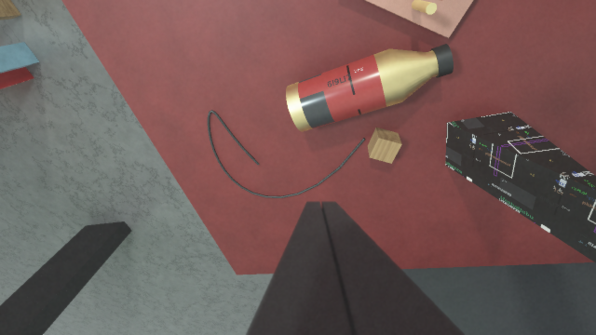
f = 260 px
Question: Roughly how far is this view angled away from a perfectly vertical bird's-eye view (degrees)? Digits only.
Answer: 36

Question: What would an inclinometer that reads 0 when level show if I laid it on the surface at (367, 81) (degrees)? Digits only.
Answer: 26

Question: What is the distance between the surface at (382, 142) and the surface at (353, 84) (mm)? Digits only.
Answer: 94

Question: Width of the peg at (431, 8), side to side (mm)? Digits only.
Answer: 8

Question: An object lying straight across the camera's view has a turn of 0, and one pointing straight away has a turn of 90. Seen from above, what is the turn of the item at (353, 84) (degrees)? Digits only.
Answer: 22

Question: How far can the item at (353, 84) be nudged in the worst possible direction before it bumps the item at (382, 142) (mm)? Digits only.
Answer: 39

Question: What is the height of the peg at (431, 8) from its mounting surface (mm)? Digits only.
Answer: 56

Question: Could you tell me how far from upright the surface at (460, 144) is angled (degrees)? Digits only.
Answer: 22

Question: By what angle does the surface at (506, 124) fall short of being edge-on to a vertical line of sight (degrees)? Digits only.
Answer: 0

